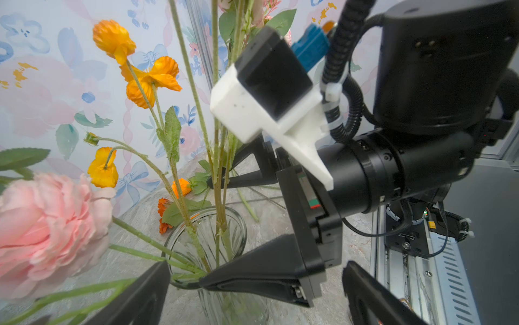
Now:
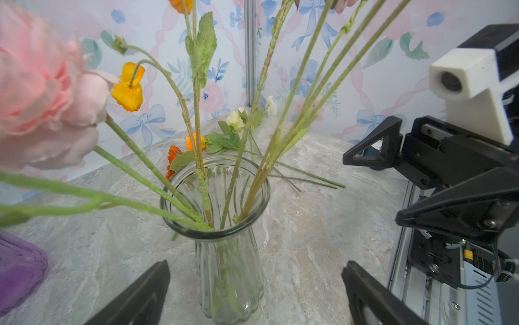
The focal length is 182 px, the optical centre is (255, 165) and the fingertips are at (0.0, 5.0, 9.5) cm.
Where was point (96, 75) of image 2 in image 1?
[101, 198]
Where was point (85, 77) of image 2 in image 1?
[95, 204]
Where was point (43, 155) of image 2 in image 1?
[79, 268]
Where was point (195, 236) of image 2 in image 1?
[195, 287]
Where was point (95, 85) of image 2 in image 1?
[102, 207]
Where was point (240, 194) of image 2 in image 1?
[226, 234]
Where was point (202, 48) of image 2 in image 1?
[171, 133]
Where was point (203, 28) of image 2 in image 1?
[168, 119]
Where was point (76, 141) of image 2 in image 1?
[96, 249]
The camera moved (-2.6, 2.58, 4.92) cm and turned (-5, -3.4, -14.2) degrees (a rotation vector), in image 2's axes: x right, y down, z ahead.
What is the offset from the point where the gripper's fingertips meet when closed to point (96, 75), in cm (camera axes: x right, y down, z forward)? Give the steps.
In image 1: (101, 198)
Lens distortion: small, but non-square pixels can throw off triangulation
Depth ~ 9.1 cm
Right of the camera ~ -8.0 cm
Down from the camera ~ -4.2 cm
Offset = (right, down, depth) - fingertips = (-8.0, -4.2, 9.1) - (0.0, 5.0, 9.5) = (-8.0, -9.2, -0.4) cm
Between the fingers? no
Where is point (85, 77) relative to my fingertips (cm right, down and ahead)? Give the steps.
In image 1: (95, 204)
Lens distortion: small, but non-square pixels can throw off triangulation
Depth ~ 8.6 cm
Right of the camera ~ -8.1 cm
Down from the camera ~ -3.9 cm
Offset = (right, down, depth) - fingertips = (-8.1, -3.9, 8.6) - (0.0, 5.0, 9.5) = (-8.1, -8.9, -0.9) cm
Between the fingers? no
